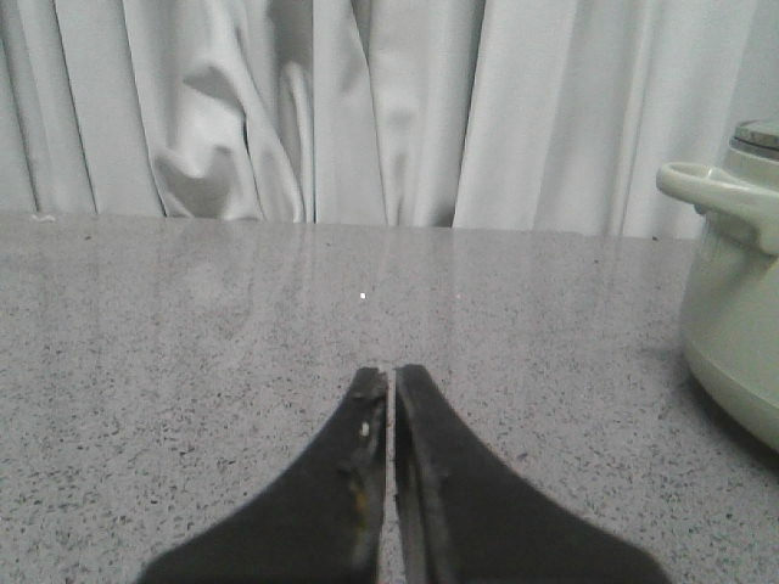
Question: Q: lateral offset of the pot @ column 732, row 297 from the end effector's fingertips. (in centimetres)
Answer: Around 15.4 centimeters to the right.

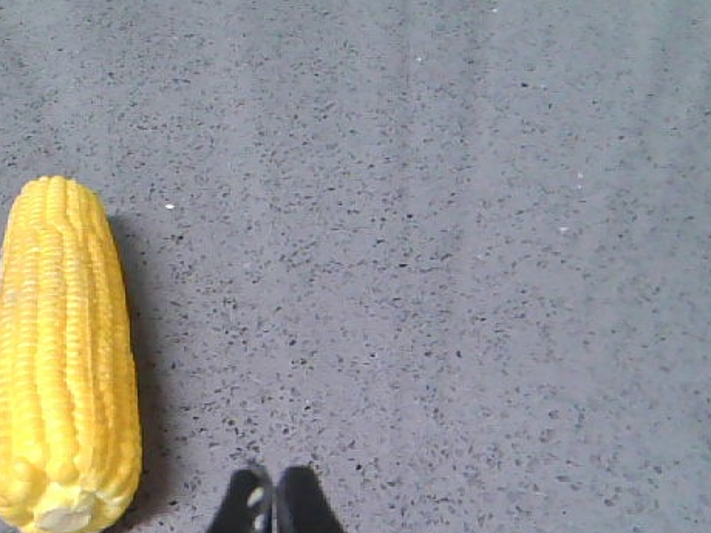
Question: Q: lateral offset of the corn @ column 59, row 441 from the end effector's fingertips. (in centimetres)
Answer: Around 6.2 centimeters to the left.

